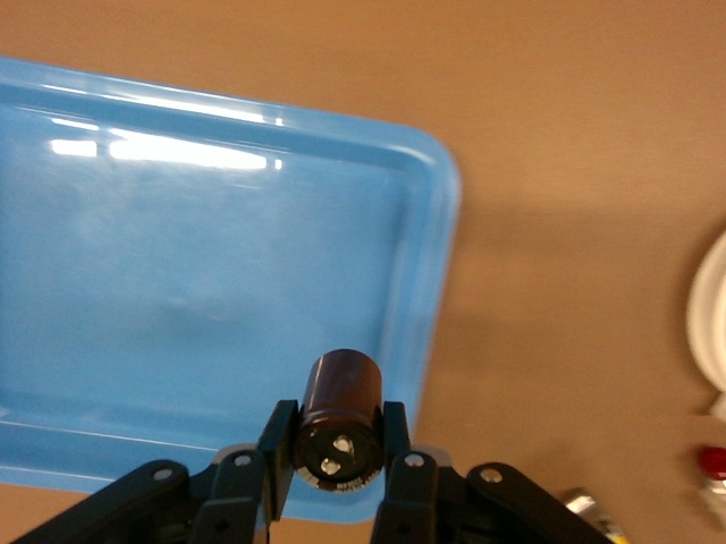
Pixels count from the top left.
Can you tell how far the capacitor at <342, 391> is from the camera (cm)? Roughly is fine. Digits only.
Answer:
15
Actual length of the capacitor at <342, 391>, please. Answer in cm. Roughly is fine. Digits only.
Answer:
5
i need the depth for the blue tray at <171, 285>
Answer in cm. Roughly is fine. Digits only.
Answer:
29
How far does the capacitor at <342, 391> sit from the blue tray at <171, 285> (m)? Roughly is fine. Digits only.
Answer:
0.19
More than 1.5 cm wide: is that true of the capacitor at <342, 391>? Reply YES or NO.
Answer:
YES.
